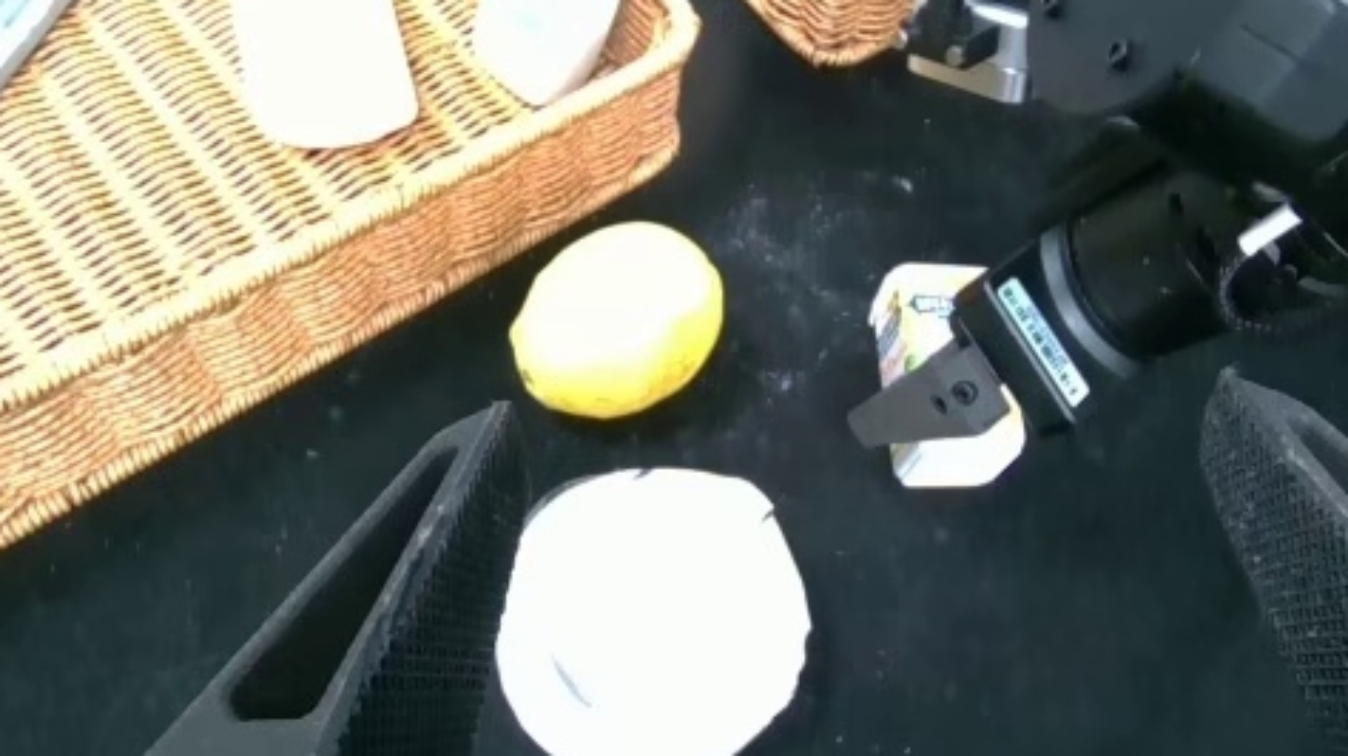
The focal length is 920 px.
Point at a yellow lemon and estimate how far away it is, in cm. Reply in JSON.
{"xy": [618, 325], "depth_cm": 31.8}
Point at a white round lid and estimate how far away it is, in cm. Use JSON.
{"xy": [655, 626], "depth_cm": 30.5}
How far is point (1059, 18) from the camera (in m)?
0.208
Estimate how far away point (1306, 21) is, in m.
0.179
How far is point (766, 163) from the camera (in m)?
0.421
